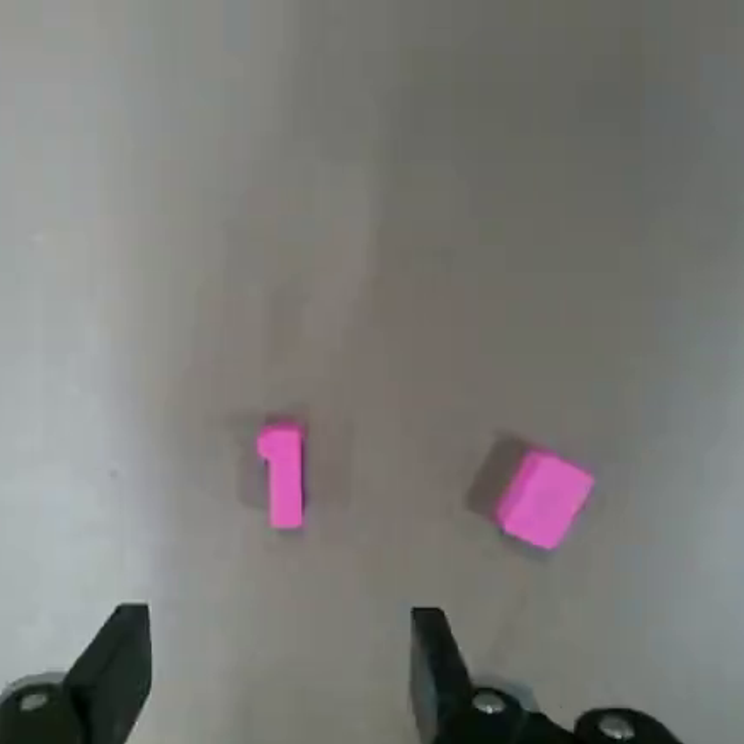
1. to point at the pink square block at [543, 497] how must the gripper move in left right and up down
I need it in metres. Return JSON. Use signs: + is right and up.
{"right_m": 0.091, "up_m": 0.009}
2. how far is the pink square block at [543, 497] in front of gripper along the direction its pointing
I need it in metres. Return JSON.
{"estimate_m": 0.093}
